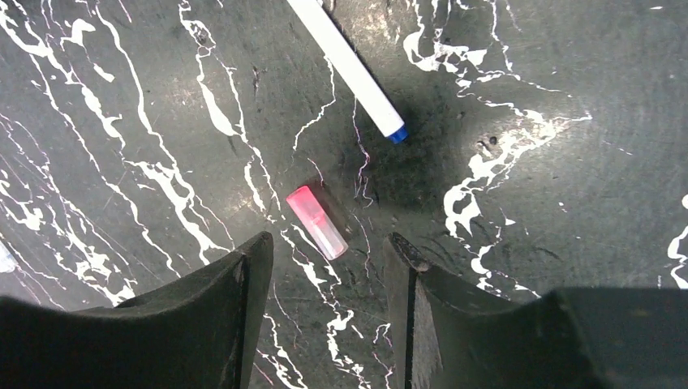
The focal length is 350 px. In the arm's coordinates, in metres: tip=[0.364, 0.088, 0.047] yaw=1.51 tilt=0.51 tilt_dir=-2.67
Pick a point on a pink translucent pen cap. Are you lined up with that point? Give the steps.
Pink translucent pen cap: pixel (304, 204)
Going straight down, the gripper lands at: (346, 206)
Error right in the picture ≈ -0.020 m
Error up in the picture ≈ 0.002 m
Picture right, in the arm's axes = (cos(yaw), sin(yaw)) = (cos(1.51), sin(1.51)) = (0.061, 0.998)
Picture up, in the arm's axes = (-sin(yaw), cos(yaw)) = (-0.998, 0.061)
Move = error right × picture right + error up × picture up = -0.020 × (0.061, 0.998) + 0.002 × (-0.998, 0.061) = (-0.003, -0.020) m
Goal = tip + move = (0.364, 0.088) + (-0.003, -0.020) = (0.361, 0.068) m
Length of the move = √((-0.003)² + (-0.020)²) = 0.02022 m
Lined up (within 0.02 m)? 0.02022 ≥ 0.02, so no
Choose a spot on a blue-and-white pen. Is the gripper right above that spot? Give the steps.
Blue-and-white pen: pixel (316, 20)
Going straight down, the gripper lands at: (346, 206)
Error right in the picture ≈ -0.009 m
Error up in the picture ≈ 0.085 m
Picture right, in the arm's axes = (cos(yaw), sin(yaw)) = (cos(1.51), sin(1.51)) = (0.061, 0.998)
Picture up, in the arm's axes = (-sin(yaw), cos(yaw)) = (-0.998, 0.061)
Move = error right × picture right + error up × picture up = -0.009 × (0.061, 0.998) + 0.085 × (-0.998, 0.061) = (-0.085, -0.004) m
Goal = tip + move = (0.364, 0.088) + (-0.085, -0.004) = (0.279, 0.084) m
Length of the move = √((-0.085)² + (-0.004)²) = 0.085 m
Lined up (within 0.02 m)? 0.085 ≥ 0.02, so no
